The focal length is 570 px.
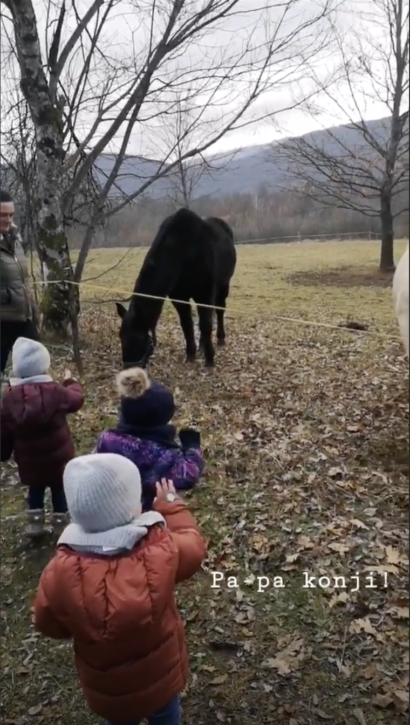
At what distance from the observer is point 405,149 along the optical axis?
194 cm

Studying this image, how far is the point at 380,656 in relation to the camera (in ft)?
7.11

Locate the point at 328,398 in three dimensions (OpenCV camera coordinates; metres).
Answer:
(0.81, 0.24, 3.71)

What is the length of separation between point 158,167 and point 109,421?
1608 millimetres

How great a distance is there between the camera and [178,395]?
3785 millimetres

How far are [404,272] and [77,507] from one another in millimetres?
977

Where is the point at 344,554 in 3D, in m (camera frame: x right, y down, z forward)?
(0.65, 0.89, 2.63)

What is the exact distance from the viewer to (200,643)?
2330 mm

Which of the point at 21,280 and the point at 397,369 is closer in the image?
the point at 21,280

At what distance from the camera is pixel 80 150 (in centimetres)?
408

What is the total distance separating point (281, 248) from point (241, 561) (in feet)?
5.03

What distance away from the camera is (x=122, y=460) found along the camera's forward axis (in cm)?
153

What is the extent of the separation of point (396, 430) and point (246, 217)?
1.66 m

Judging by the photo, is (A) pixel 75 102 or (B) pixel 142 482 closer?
(B) pixel 142 482

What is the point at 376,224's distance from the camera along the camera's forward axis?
7.52ft

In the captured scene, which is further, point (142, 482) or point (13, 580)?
point (13, 580)

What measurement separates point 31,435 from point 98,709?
4.10 ft

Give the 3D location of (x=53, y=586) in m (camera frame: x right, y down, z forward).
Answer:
(-0.40, 0.59, 1.50)

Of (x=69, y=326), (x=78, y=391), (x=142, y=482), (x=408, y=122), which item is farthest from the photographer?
(x=69, y=326)

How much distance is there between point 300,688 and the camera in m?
2.11

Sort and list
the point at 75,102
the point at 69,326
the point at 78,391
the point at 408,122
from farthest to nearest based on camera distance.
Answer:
the point at 75,102, the point at 69,326, the point at 78,391, the point at 408,122

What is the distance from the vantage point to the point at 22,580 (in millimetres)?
2682

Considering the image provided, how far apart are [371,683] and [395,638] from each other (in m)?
0.23
